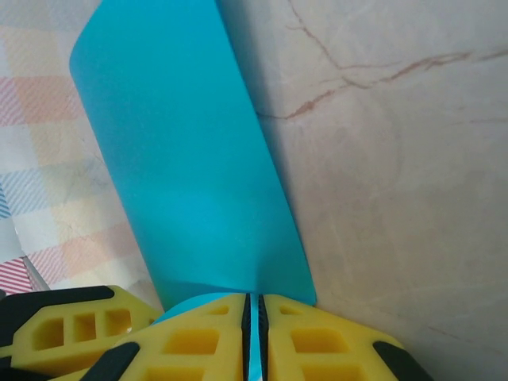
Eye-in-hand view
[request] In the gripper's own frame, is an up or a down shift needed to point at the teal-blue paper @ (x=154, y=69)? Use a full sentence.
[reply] To aim directly at the teal-blue paper @ (x=154, y=69), the end effector must shift, in its own frame, up.
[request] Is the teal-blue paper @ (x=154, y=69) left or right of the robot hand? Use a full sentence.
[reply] The lateral correction needed for the teal-blue paper @ (x=154, y=69) is to the left.
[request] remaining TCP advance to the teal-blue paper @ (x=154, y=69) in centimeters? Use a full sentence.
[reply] Depth-wise, along the approach, the teal-blue paper @ (x=154, y=69) lies in front of the fingers by 2.9cm.
